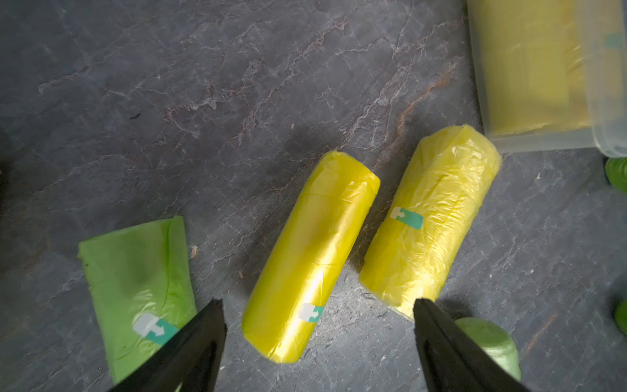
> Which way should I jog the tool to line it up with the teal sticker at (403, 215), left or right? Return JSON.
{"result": "right"}
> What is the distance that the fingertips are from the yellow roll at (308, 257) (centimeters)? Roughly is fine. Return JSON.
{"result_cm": 5}
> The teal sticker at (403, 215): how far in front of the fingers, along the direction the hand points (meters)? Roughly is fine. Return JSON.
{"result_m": 0.08}
